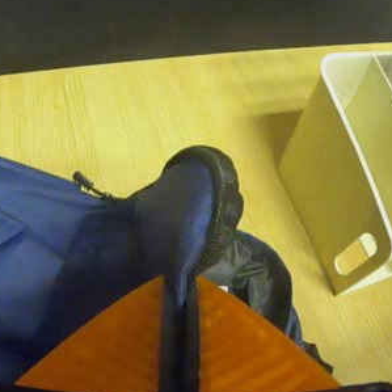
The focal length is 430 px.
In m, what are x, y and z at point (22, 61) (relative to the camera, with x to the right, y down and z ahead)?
(-0.258, -0.220, 0.554)

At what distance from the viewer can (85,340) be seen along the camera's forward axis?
0.110 m

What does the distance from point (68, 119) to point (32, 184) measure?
0.724 ft

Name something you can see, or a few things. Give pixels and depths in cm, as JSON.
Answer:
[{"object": "table", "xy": [116, 112], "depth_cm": 58.0}]

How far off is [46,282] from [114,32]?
0.414 metres

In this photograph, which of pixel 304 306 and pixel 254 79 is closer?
pixel 304 306

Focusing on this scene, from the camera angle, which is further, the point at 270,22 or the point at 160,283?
the point at 270,22

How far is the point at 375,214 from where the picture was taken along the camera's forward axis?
15.32 inches

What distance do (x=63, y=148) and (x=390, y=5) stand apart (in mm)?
635

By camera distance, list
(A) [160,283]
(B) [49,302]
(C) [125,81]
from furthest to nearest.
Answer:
1. (C) [125,81]
2. (B) [49,302]
3. (A) [160,283]

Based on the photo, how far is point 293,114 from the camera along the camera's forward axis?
2.093 feet

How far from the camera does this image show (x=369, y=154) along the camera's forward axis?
50.4 centimetres

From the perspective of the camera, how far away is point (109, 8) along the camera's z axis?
1.646 feet

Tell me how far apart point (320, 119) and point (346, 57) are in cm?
9.0

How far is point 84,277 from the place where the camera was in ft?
1.136

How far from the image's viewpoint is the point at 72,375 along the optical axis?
93 millimetres

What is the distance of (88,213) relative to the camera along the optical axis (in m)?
0.374

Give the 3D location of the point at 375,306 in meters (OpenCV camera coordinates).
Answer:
(0.225, 0.167, 0.485)
